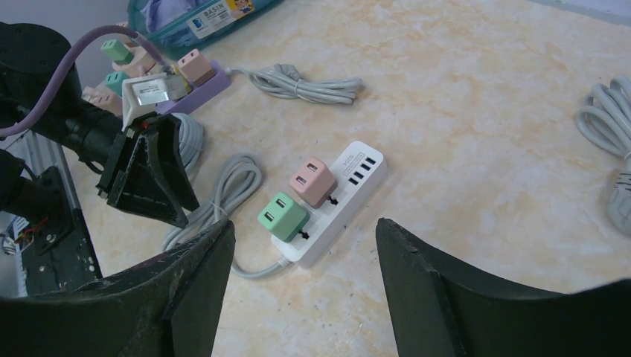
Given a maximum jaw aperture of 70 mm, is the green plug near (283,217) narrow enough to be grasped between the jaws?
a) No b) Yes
b
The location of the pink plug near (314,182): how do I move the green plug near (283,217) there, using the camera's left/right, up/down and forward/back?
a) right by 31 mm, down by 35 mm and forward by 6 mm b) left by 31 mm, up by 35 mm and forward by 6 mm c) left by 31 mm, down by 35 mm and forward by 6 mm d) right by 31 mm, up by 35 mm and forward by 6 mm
d
